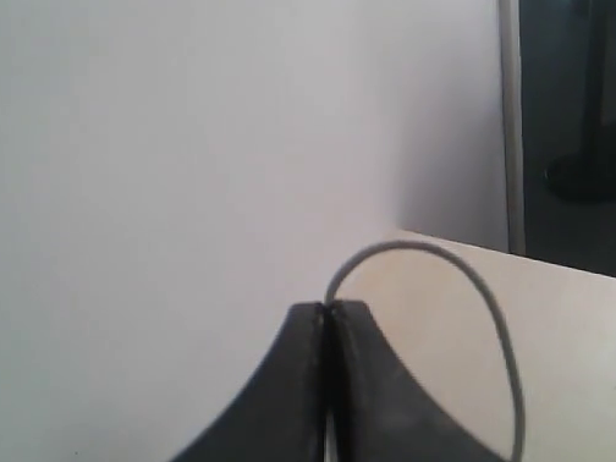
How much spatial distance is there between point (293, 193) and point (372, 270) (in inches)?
9.82

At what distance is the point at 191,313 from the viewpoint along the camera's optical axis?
0.738 m

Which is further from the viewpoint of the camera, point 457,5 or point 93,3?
point 457,5

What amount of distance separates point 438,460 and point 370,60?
0.943m

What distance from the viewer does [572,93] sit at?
130.55 inches

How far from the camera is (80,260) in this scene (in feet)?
1.953

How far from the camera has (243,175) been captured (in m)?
0.762

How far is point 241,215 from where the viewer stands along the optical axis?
2.545 ft

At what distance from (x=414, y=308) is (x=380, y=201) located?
22.6cm

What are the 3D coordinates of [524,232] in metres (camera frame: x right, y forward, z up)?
(0.662, 1.835, -0.005)

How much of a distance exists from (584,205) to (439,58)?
1.635 metres

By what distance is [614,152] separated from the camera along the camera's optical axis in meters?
2.719

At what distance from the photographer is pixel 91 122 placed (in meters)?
0.571

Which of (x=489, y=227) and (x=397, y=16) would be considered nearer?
(x=397, y=16)

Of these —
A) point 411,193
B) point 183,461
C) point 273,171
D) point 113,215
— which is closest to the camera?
point 183,461

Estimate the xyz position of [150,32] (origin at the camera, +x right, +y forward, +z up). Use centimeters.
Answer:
(-15.9, 60.3, 20.1)

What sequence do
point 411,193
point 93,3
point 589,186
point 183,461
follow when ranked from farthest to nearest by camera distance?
point 589,186
point 411,193
point 93,3
point 183,461

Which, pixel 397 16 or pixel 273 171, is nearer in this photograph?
pixel 273 171

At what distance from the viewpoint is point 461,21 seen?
1219 mm

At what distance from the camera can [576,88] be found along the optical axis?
3364 mm

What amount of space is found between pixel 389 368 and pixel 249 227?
70.9cm

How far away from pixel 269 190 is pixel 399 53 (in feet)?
1.295

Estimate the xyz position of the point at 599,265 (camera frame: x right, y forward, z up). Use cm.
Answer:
(106.9, 221.6, -12.6)
